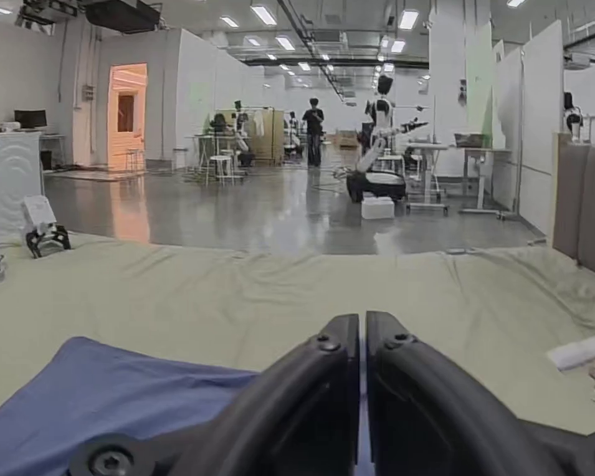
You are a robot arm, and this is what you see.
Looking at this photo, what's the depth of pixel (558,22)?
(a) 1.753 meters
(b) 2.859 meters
a
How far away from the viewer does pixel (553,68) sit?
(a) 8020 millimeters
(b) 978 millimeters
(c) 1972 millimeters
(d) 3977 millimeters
c
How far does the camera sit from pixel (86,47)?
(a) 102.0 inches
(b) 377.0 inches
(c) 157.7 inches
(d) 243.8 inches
d
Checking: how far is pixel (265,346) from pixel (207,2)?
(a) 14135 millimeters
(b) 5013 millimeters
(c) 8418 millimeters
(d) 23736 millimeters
c
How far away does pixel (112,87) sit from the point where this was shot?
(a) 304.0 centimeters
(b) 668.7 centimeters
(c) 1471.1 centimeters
b
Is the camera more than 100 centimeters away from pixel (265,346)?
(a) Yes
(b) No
b
